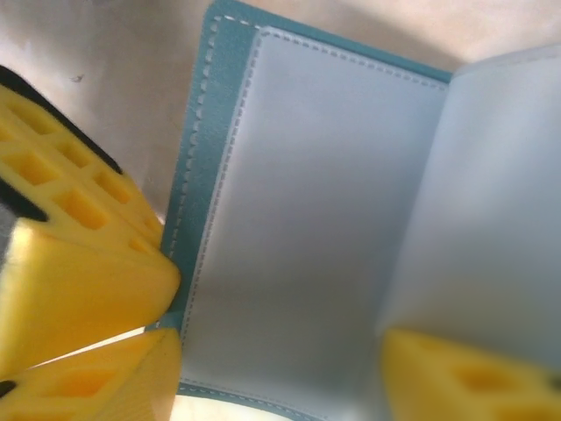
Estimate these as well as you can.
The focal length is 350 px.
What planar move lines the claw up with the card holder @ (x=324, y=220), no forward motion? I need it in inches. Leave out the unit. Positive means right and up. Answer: 0.4, 1.3
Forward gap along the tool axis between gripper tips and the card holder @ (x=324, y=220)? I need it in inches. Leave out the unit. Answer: 0.4
